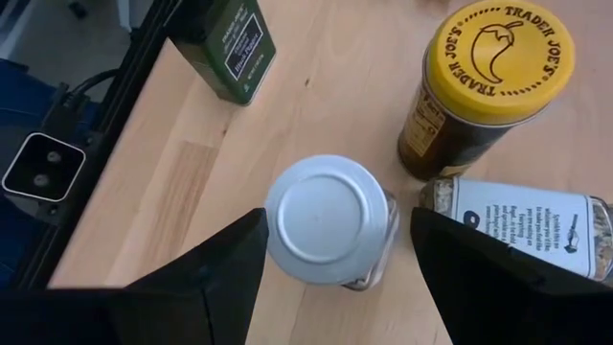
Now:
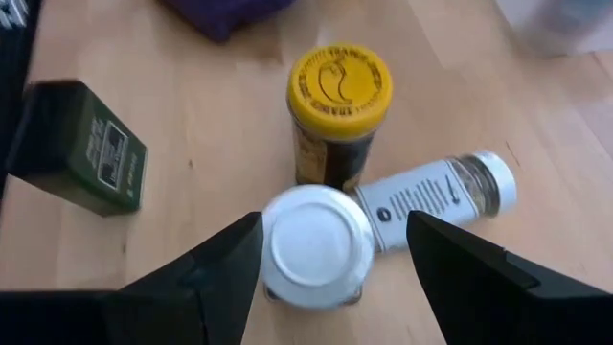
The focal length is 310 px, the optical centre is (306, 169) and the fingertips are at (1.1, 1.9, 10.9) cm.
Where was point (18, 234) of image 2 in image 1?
[159, 86]
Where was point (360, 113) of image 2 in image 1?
[504, 99]
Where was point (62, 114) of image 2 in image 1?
out of view
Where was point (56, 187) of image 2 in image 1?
[191, 56]
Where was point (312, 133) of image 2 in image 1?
[435, 100]
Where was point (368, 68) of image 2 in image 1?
[546, 47]
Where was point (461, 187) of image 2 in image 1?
[588, 238]
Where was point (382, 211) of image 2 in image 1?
[471, 215]
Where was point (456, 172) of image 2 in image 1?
[593, 218]
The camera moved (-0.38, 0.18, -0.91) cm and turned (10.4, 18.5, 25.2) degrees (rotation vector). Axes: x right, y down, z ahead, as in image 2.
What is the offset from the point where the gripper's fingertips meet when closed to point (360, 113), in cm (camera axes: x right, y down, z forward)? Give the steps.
In image 1: (504, 99)
Lens distortion: small
With the camera's turn undone = (504, 99) rotated by (-10.4, -18.5, -25.2) degrees = (353, 114)
Parallax in x = 353 − 360 = -7 px, too small to triangulate
Estimated depth ≈ 13.7 cm
Right of the camera = (x − centre x) × depth / focal length = (360 − 306) × 13.7 / 310 = 2.4 cm
Down from the camera = (y − centre y) × depth / focal length = (113 − 169) × 13.7 / 310 = -2.5 cm
From the fingertips = (right, down, depth) − fingertips = (2.4, -2.5, 13.7) − (1.1, 1.9, 10.9) = (1.3, -4.4, 2.8) cm
Is that point where the fingertips would close? no
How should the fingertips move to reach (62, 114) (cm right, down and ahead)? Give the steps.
In image 1: out of view, so can't triangulate
Estimated depth ≈ 17.2 cm
Right of the camera ≈ -13.8 cm
Down from the camera ≈ -3.1 cm
From the fingertips = (right, down, depth) − fingertips = (-13.8, -3.1, 17.2) − (1.1, 1.9, 10.9) = (-14.9, -5.0, 6.3) cm
Is that point where the fingertips would close? no
